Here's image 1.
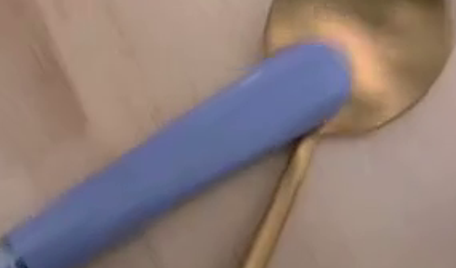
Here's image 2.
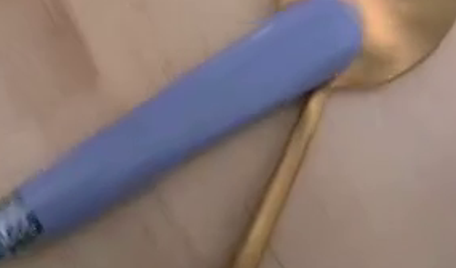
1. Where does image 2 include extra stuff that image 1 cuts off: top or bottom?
bottom
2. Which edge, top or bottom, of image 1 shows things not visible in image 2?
top
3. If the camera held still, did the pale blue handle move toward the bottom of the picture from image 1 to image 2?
no
